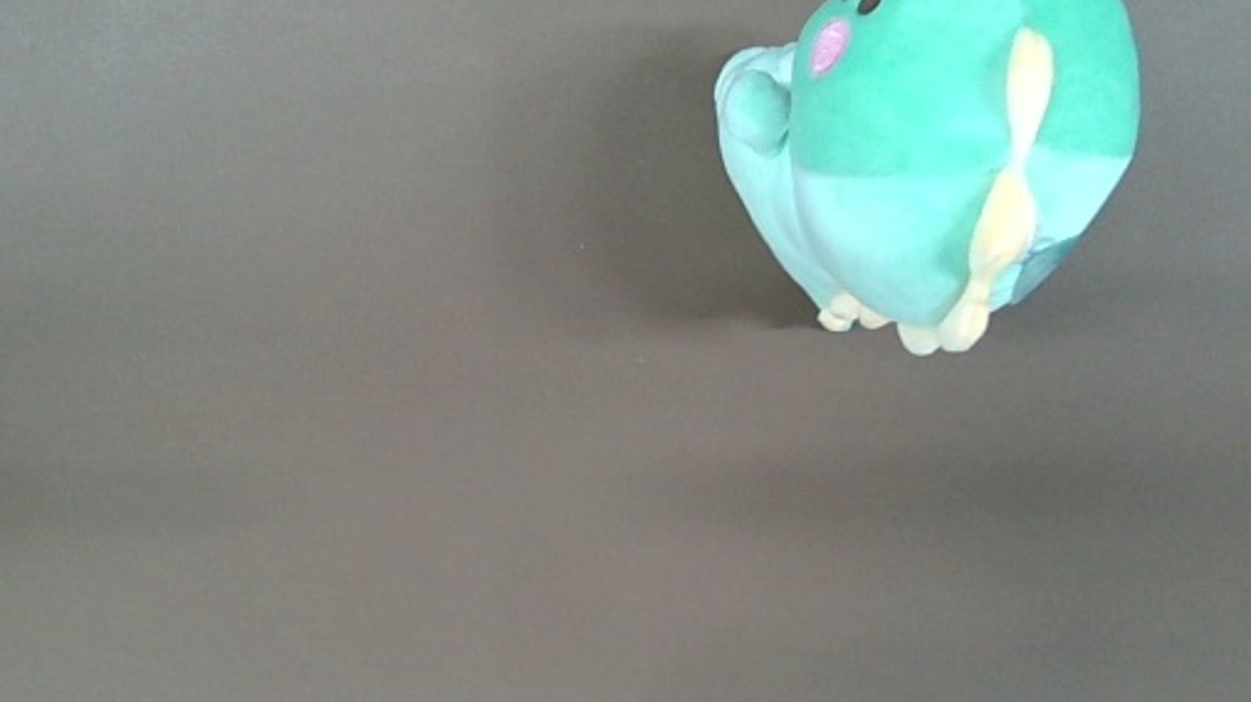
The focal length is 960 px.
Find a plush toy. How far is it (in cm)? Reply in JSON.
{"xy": [930, 147], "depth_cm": 27.6}
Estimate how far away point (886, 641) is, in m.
0.528
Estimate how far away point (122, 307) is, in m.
0.476
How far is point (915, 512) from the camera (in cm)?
50.2
